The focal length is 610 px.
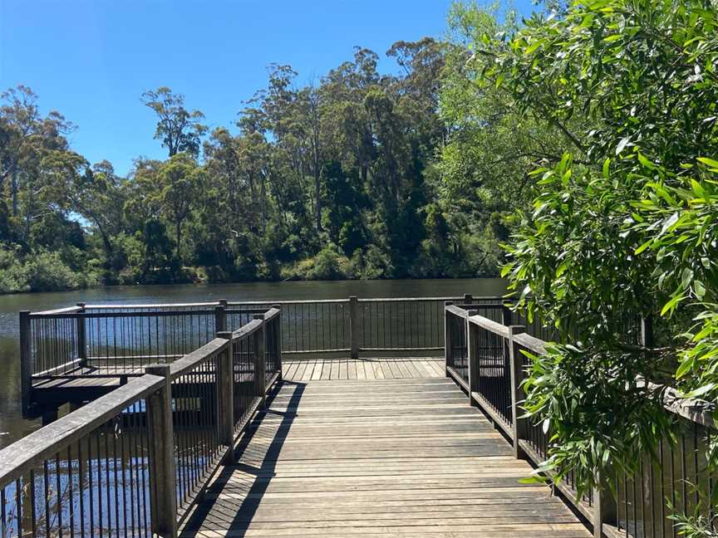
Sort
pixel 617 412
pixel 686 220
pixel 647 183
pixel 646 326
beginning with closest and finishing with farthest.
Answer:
pixel 686 220
pixel 647 183
pixel 617 412
pixel 646 326

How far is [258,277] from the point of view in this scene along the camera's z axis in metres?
58.3

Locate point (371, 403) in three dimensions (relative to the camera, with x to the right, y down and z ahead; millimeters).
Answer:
(142, 1486, 6680)

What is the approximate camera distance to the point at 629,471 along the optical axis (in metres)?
1.94

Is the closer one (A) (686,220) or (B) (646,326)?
(A) (686,220)

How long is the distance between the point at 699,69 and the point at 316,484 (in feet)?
11.2

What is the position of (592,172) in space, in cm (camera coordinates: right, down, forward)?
(81, -34, 210)

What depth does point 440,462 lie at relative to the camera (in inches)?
183

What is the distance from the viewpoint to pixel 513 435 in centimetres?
473

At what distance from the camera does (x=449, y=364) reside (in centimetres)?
811

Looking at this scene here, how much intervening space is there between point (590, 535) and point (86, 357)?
8293mm

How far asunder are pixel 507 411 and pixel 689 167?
12.0 feet

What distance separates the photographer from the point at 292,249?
6072 centimetres

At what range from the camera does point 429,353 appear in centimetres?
1802

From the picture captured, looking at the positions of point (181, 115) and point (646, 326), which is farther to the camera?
point (181, 115)

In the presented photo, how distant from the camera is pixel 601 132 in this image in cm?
252

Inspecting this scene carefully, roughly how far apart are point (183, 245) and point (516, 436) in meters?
58.0

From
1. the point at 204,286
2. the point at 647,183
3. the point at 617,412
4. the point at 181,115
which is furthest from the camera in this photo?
the point at 181,115

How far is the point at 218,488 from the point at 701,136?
355 centimetres

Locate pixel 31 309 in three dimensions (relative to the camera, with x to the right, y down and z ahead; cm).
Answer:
(-1750, 215, 3241)

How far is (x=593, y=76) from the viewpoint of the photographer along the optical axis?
7.32ft

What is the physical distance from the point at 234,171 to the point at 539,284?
63494 millimetres
